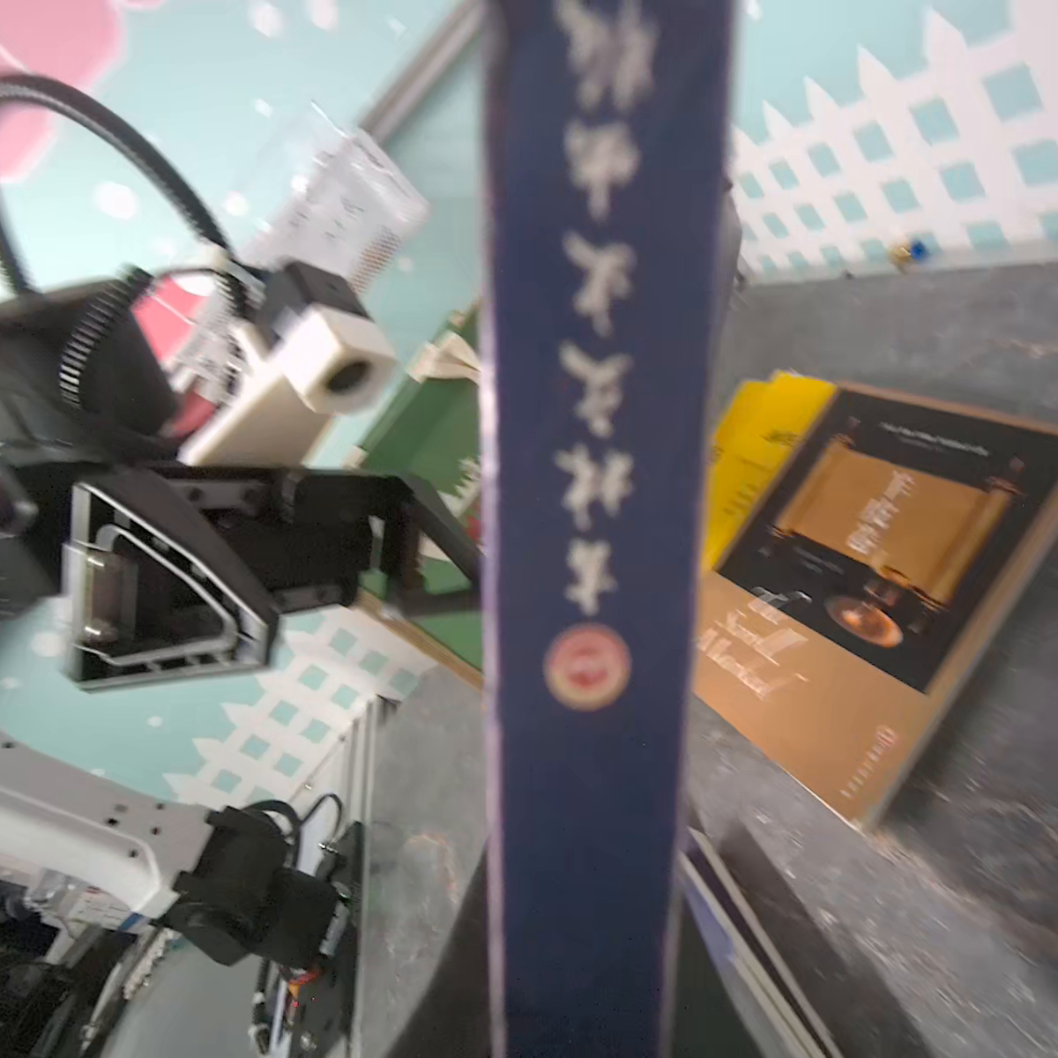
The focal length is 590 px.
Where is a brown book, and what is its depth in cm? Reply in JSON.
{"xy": [884, 556], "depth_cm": 31.5}
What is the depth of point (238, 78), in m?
0.613
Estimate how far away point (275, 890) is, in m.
0.499
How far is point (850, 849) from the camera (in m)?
0.271
